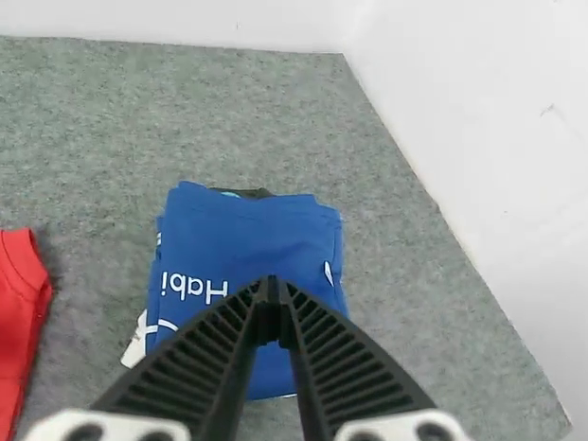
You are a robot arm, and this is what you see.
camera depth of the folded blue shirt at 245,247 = 361 millimeters
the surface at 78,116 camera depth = 445 millimeters
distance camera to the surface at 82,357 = 330 millimeters
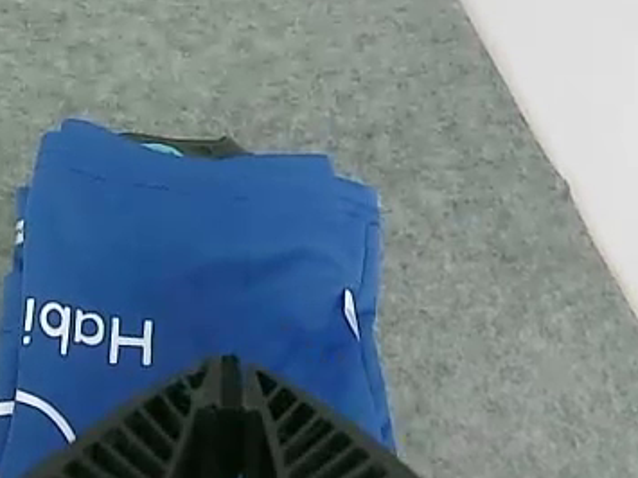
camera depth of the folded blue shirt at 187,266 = 344 millimeters
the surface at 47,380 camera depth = 302 millimeters
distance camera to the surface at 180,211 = 349 millimeters
